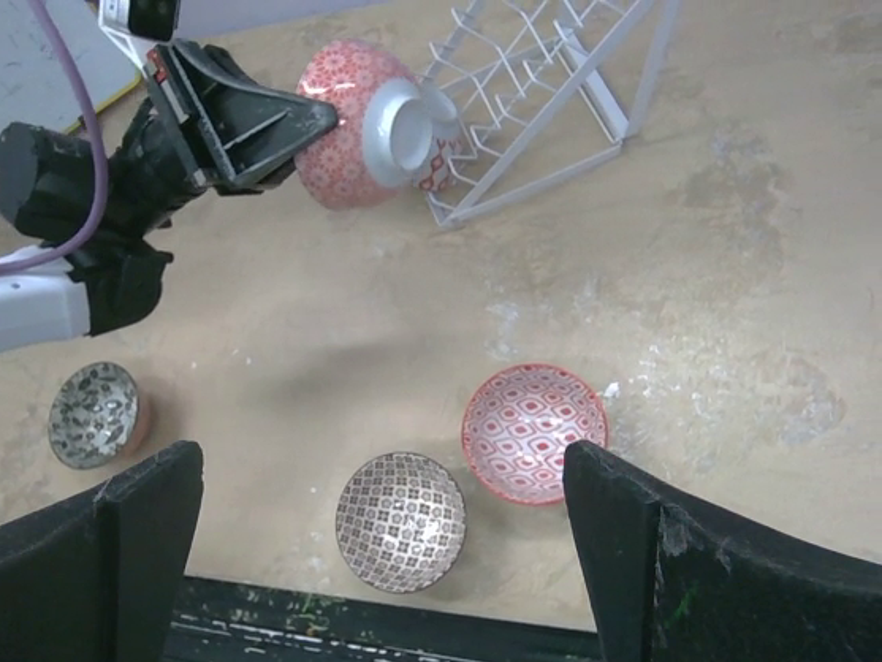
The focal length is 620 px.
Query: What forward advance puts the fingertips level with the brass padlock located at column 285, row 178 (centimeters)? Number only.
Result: No brass padlock in view
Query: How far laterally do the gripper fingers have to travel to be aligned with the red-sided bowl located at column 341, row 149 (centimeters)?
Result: 2.8 left
